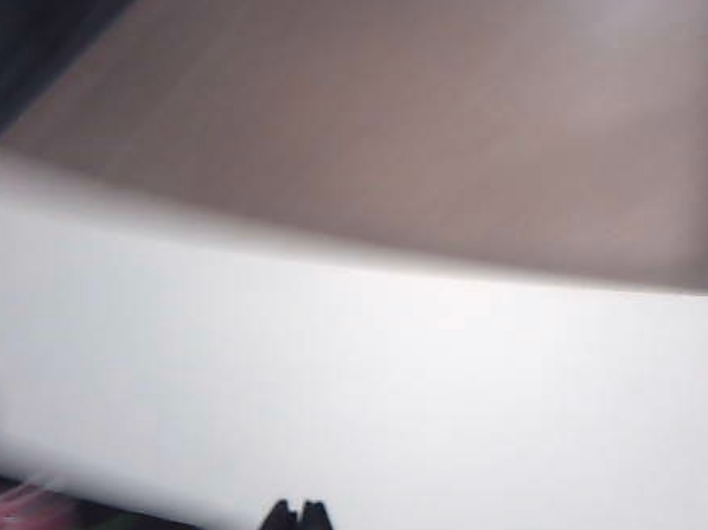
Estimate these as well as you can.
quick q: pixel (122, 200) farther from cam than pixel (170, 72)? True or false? False.
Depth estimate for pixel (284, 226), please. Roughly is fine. Roughly 1.5 m.
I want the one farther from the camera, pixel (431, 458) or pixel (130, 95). Pixel (130, 95).
